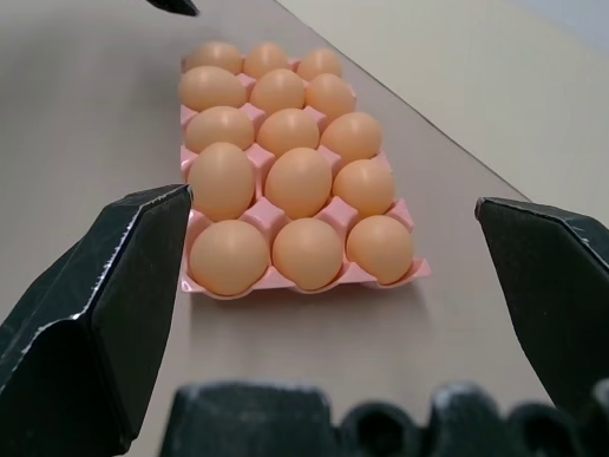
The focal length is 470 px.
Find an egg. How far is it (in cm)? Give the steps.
Position in the image: (308, 248)
Edges: (281, 232), (338, 273)
Span in the image = √((338 − 281)² + (273 − 232)²) = 70 px
Real span ≈ 3.7 cm
Distance = focal length × real span ÷ span in the image = 470 × 3.7 ÷ 70 = 24.8 cm
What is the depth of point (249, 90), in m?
0.356
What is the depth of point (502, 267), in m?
0.093
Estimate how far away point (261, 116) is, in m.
0.327
